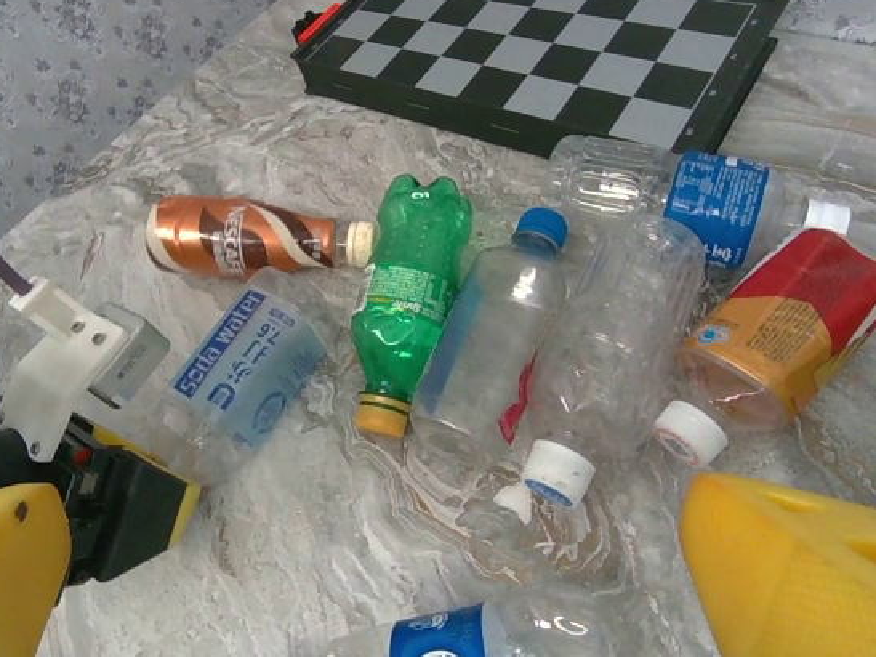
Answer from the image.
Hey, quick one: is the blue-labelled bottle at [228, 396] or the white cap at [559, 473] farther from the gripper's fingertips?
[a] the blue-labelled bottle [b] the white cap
a
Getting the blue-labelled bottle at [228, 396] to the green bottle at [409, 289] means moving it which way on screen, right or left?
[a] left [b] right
b
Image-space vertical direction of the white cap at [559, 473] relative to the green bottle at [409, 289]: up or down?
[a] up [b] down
b
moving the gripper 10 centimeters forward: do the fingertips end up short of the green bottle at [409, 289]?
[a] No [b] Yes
b
